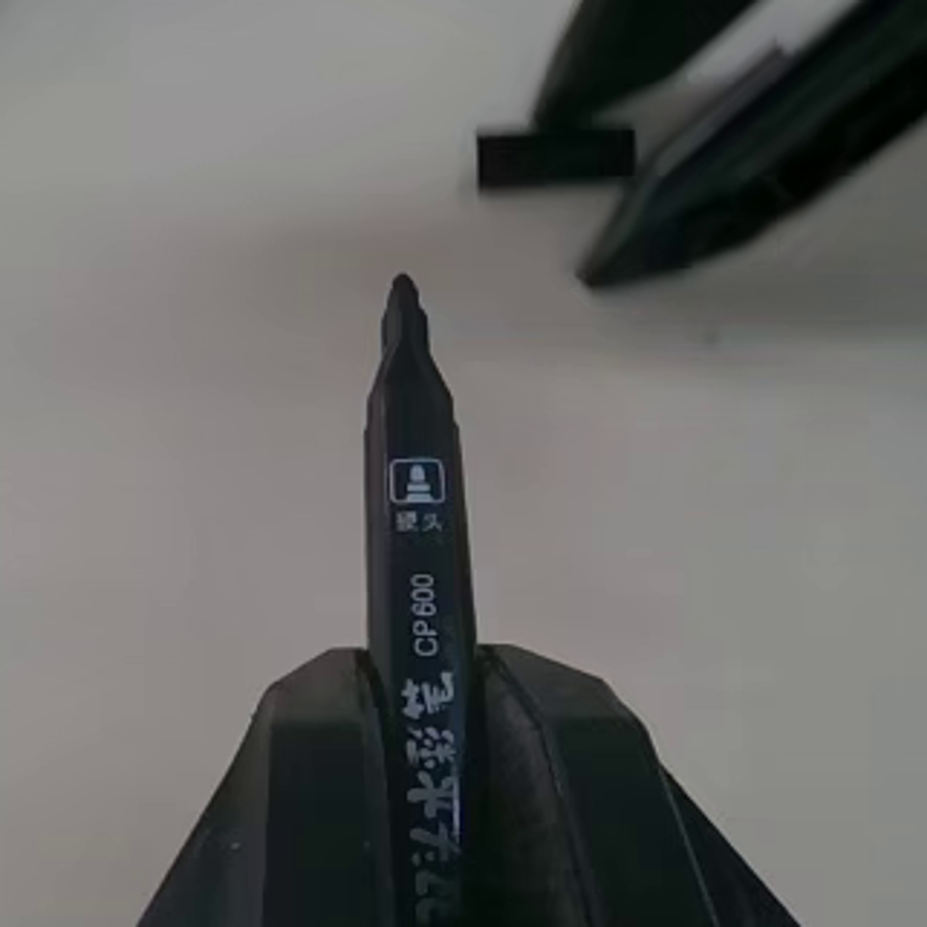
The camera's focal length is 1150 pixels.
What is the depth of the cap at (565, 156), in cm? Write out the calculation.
Physical size ≈ 3.1 cm
Endpoints: (479, 162), (634, 152)
Apparent size = √((634 − 479)² + (162 − 152)²) = 155 px
Depth = focal length × physical size / apparent size = 1150 × 3.1 / 155 = 23.0 cm
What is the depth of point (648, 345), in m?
0.20
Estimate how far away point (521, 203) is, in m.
0.23
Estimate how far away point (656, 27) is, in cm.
22.4
